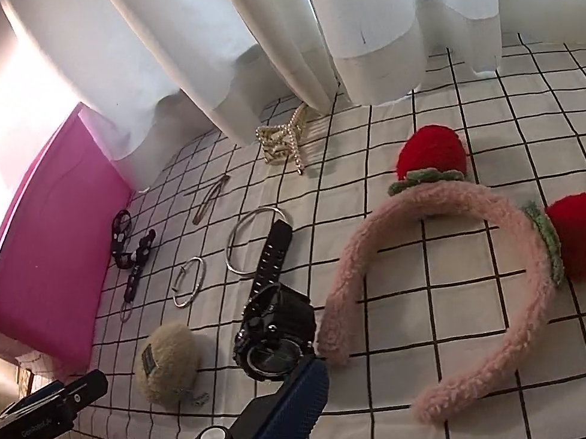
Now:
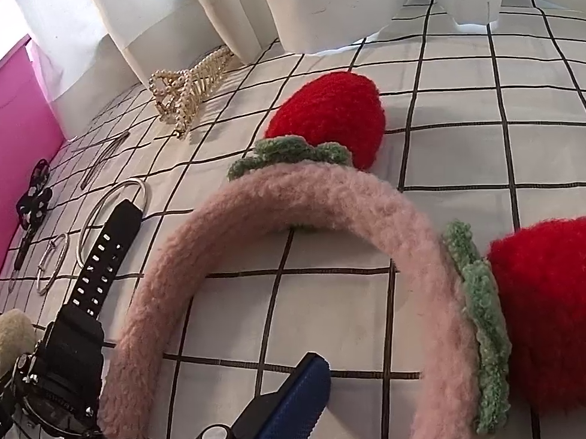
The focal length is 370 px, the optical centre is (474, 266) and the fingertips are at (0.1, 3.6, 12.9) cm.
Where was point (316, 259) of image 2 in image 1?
[443, 231]
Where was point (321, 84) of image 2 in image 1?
[427, 135]
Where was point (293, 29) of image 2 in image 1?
[361, 89]
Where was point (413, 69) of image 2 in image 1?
[458, 111]
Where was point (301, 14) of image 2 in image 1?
[368, 79]
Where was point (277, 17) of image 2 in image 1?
[347, 81]
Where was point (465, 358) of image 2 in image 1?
[544, 251]
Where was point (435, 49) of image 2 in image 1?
[467, 94]
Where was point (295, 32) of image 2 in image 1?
[363, 91]
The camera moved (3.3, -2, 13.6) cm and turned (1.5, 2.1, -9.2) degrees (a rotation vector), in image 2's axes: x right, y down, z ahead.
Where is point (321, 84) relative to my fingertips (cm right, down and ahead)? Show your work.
Match in image 1: (427, 135)
Lens distortion: too large to triangulate
Depth ~ 13.9 cm
Right of the camera ~ -6.8 cm
Down from the camera ~ -8.0 cm
Offset = (right, down, depth) - fingertips = (-6.8, -8.0, 13.9) - (0.1, 3.6, 12.9) = (-6.9, -11.6, 1.0) cm
Between the fingers? no
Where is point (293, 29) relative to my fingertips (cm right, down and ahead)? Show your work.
Match in image 1: (361, 89)
Lens distortion: too large to triangulate
Depth ~ 20.1 cm
Right of the camera ~ -13.0 cm
Down from the camera ~ -17.0 cm
Offset = (right, down, depth) - fingertips = (-13.0, -17.0, 20.1) - (0.1, 3.6, 12.9) = (-13.1, -20.6, 7.2) cm
Between the fingers? no
